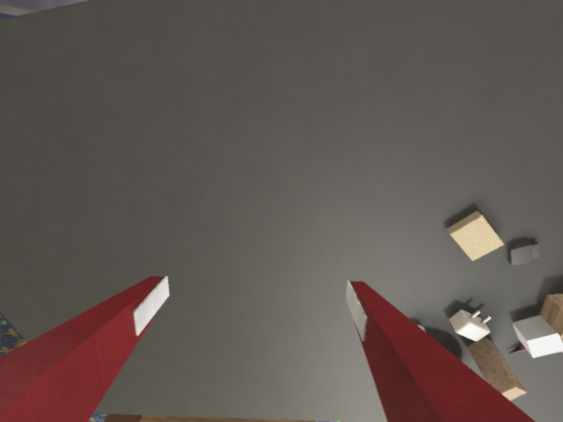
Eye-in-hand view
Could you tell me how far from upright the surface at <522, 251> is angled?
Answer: roughly 89°
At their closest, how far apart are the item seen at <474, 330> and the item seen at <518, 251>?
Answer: roughly 7.7cm
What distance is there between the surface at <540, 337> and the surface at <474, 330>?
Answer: roughly 7.9cm
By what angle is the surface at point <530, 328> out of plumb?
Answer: roughly 0°
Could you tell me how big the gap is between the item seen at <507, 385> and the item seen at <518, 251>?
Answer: roughly 14.0cm
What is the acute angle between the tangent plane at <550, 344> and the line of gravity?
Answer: roughly 90°
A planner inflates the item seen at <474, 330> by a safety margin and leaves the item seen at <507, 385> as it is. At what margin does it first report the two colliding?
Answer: roughly 3.0cm
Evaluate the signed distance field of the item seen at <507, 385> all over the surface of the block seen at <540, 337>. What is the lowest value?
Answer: roughly 3.2cm
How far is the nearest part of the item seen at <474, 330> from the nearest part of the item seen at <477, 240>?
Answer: roughly 8.7cm
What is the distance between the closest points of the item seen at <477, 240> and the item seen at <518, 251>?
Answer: roughly 1.6cm
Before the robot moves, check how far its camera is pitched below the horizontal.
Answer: roughly 61°
